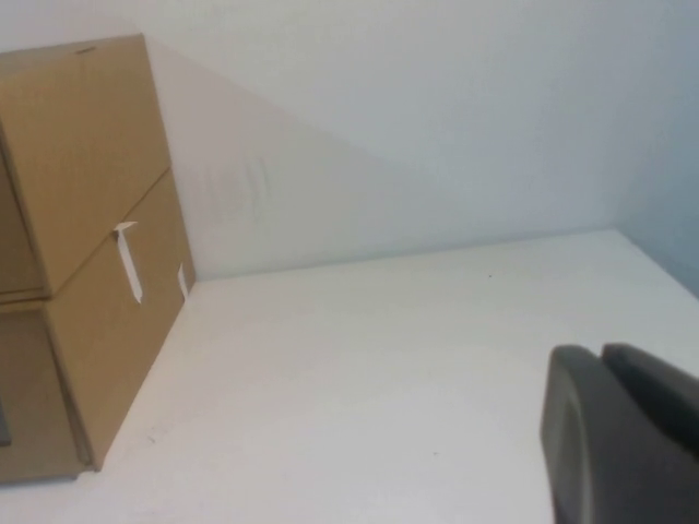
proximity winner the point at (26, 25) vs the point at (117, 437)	the point at (117, 437)
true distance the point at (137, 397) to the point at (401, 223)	15.3 in
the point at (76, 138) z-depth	20.6 in
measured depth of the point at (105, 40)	26.7 in
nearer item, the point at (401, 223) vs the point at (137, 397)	the point at (137, 397)
